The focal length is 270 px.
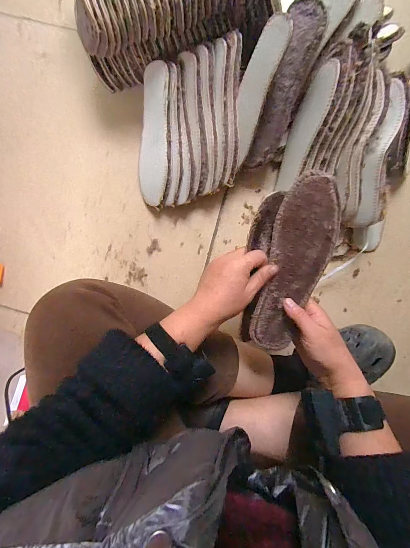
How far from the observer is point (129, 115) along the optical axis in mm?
555

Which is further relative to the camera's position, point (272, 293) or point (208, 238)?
point (208, 238)

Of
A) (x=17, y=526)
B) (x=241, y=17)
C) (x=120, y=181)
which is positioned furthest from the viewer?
(x=120, y=181)

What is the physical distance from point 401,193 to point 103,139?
618mm

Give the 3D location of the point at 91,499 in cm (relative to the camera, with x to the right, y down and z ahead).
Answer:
(-7.3, 14.5, 17.3)

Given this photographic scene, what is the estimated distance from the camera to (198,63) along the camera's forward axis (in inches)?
18.39

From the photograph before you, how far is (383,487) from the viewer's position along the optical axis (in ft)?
0.95

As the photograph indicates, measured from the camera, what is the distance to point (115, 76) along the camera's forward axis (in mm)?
517

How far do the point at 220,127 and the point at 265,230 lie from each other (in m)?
0.24

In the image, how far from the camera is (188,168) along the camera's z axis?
1.661 feet

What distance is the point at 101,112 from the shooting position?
0.57 metres

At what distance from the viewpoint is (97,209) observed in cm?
57.5

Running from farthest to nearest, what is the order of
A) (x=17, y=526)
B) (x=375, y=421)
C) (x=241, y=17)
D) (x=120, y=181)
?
(x=120, y=181), (x=241, y=17), (x=375, y=421), (x=17, y=526)

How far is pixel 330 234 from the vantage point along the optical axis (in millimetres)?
355

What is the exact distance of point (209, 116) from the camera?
485 millimetres

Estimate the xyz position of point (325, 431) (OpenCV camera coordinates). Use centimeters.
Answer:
(14.2, 18.6, 31.8)

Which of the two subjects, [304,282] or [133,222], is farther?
[133,222]

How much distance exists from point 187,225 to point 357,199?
31.2 centimetres

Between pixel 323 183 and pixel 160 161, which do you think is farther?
pixel 160 161

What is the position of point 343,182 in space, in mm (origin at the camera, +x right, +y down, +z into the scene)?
(236, -155, 457)

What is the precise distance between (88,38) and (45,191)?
11.68 inches

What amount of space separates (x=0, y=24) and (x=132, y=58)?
35.5 cm

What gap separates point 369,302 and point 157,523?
54.2 centimetres
